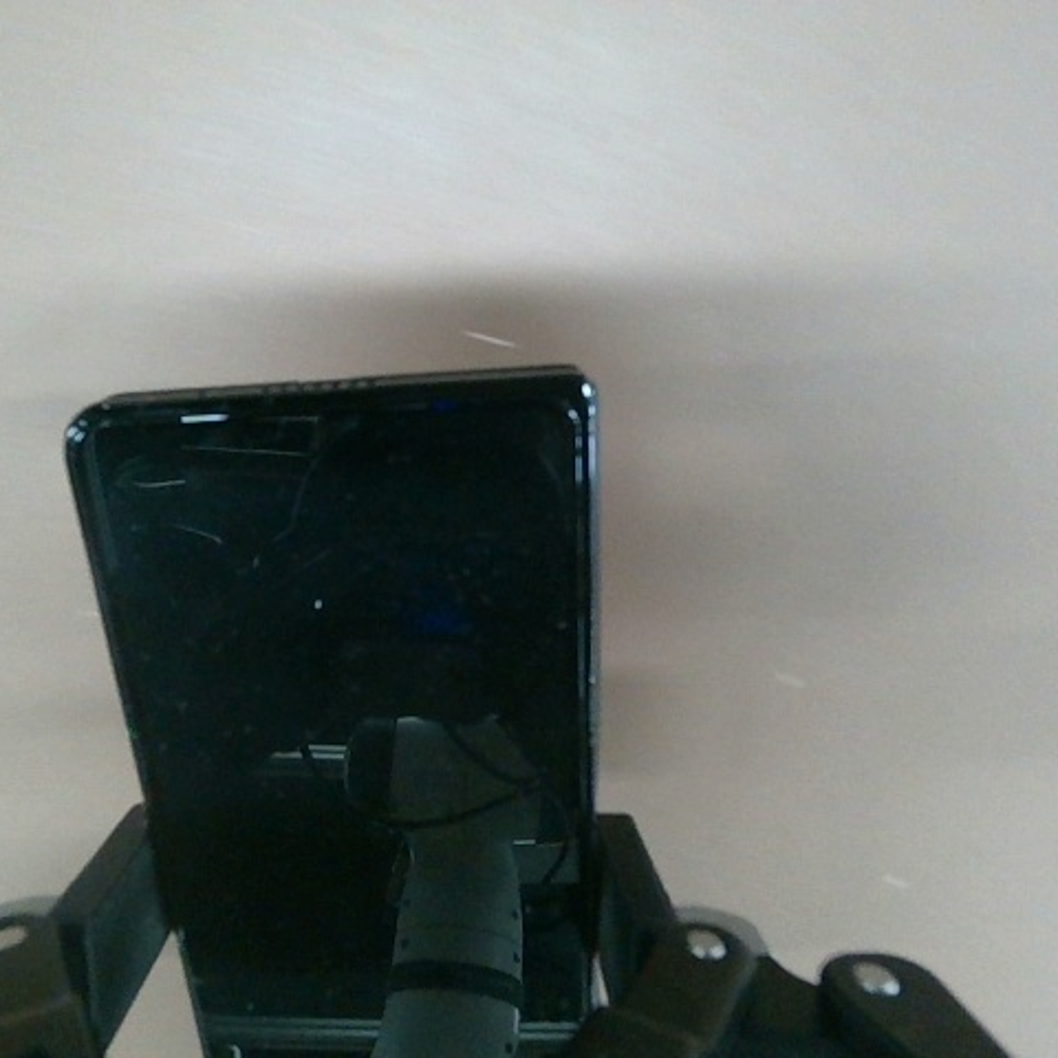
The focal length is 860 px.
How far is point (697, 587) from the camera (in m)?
0.20
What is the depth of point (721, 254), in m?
0.18
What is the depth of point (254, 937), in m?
0.14
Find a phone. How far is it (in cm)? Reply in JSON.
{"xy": [325, 560], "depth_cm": 11.7}
